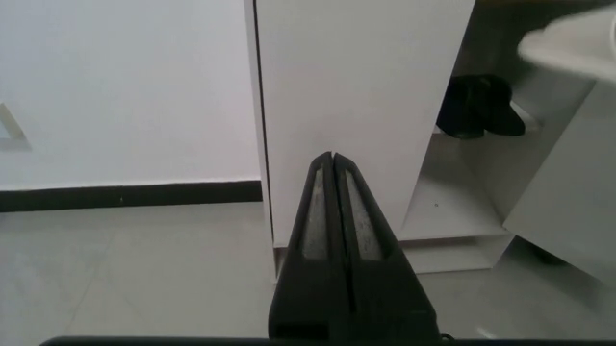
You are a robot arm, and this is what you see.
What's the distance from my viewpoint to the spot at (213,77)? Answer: Roughly 600 millimetres.
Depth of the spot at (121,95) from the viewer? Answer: 608 millimetres.
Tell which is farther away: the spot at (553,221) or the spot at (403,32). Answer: The spot at (553,221) is further away.
